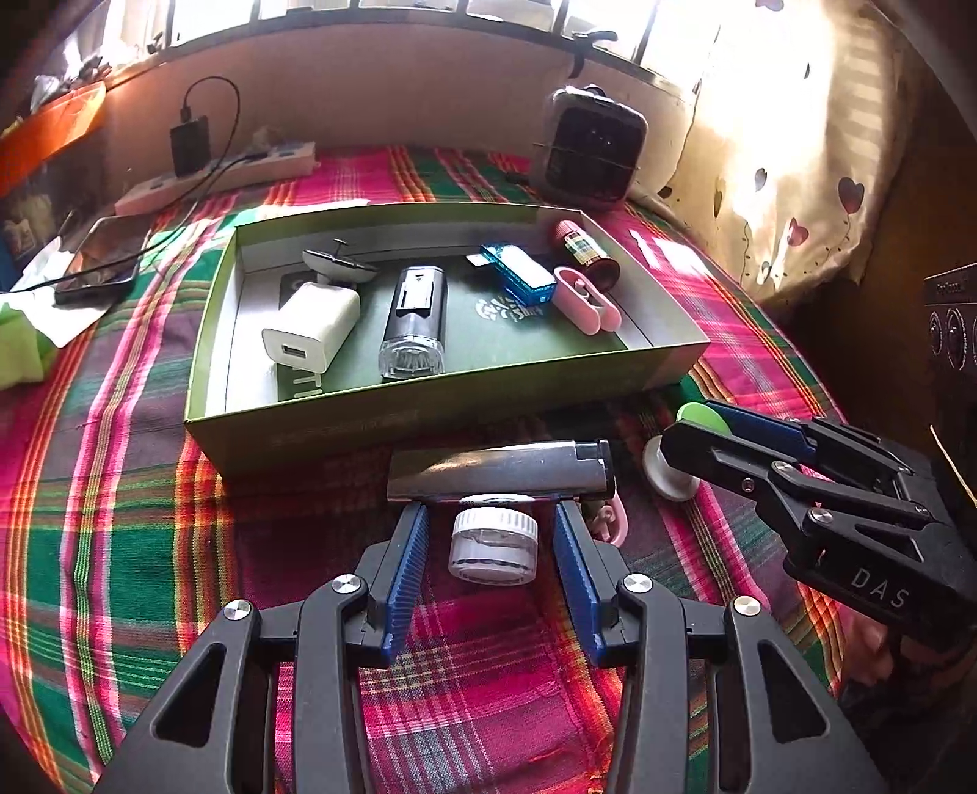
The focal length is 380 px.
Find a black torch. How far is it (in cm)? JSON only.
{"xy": [415, 323], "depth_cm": 15.5}
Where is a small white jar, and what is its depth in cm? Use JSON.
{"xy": [494, 546], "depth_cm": 10.5}
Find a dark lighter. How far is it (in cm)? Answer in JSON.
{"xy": [501, 467], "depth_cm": 12.6}
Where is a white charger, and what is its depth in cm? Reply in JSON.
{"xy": [311, 330], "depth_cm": 14.3}
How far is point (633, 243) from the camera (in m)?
0.337
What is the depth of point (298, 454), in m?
0.125
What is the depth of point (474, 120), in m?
0.413
